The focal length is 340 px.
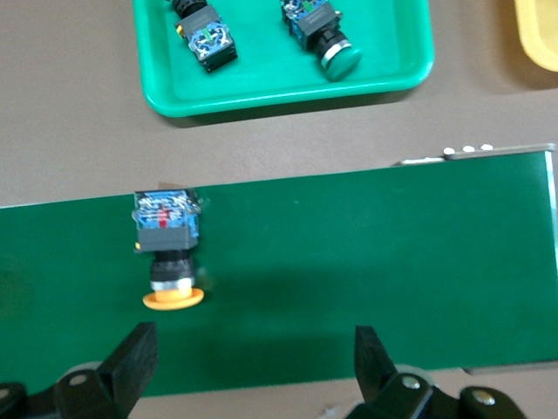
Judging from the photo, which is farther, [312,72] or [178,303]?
[312,72]

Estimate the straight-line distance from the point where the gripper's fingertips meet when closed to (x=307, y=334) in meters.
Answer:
0.089

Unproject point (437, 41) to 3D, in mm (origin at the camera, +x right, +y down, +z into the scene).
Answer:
(145, -157, 310)

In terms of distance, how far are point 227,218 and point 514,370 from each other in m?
0.233

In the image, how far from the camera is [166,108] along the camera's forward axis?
29.0cm

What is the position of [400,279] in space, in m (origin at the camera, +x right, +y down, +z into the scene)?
(0.086, 0.049, 0.242)

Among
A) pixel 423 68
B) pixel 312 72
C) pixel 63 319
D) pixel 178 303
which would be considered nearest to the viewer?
pixel 178 303

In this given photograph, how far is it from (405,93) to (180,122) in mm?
211

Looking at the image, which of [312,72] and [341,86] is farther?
[312,72]

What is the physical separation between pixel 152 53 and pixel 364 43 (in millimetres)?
192

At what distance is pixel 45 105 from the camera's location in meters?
0.319

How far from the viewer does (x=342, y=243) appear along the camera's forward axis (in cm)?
24.2

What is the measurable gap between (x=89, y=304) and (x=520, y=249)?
316 millimetres

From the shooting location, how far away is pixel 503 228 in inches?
9.49

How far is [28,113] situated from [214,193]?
223 millimetres

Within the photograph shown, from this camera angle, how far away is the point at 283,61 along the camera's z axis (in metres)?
0.312

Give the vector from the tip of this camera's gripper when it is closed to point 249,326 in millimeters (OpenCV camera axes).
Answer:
(-12, 24, 79)

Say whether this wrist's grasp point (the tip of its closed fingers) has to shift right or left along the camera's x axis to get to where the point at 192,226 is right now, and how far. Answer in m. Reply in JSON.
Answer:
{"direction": "left", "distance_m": 0.051}

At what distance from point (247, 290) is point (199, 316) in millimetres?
40

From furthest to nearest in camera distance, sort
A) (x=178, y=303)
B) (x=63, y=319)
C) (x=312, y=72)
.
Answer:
1. (x=312, y=72)
2. (x=63, y=319)
3. (x=178, y=303)

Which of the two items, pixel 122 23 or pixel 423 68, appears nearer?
pixel 423 68

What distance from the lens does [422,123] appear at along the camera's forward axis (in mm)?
311

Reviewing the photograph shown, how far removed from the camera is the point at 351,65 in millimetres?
296

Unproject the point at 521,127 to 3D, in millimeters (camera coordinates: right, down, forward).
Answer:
(222, -77, 308)

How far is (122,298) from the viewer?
0.804ft

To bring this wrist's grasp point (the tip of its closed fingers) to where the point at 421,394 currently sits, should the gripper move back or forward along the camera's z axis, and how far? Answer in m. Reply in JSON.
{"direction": "back", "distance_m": 0.064}

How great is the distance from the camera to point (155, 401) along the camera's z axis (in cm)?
31.8
